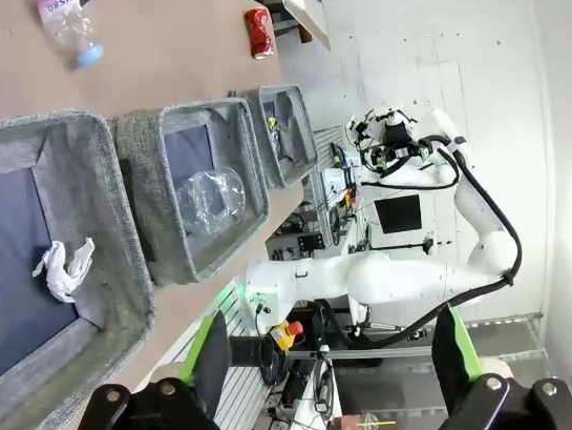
Q1. Depth reading at point (295,196)?
(A) 2.27 m (B) 1.09 m (C) 0.53 m
A1. (B)

Q2. Relative to the camera, is point (485,14) nearer than point (236,65)?
(A) No (B) Yes
A2. (A)

Q3. What is the depth value of point (516,282)?
(A) 0.80 m (B) 1.64 m (C) 3.37 m
A3. (C)

Q4. dist point (372,207) to point (295,196)?
(A) 4.19 m (B) 6.28 m (C) 2.79 m (D) 1.86 m
A4. (D)

Q5. Please estimate how far point (550,129) lies from point (516,282).
(A) 0.78 m (B) 1.58 m (C) 1.11 m
A5. (B)

